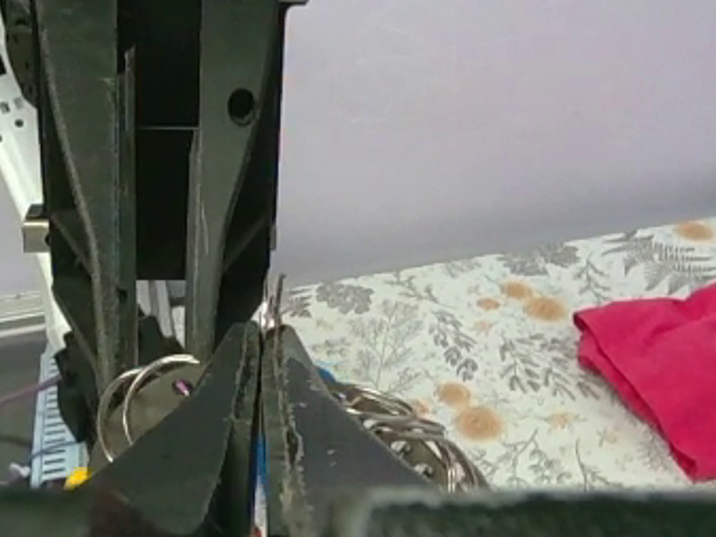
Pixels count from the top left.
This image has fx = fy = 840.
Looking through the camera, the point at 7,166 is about 0.54 m away.
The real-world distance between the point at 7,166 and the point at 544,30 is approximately 0.58 m.
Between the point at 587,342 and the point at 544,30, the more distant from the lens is the point at 544,30.
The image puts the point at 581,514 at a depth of 0.04 m.
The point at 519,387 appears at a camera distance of 0.74 m.
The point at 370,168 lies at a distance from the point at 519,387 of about 0.30 m.
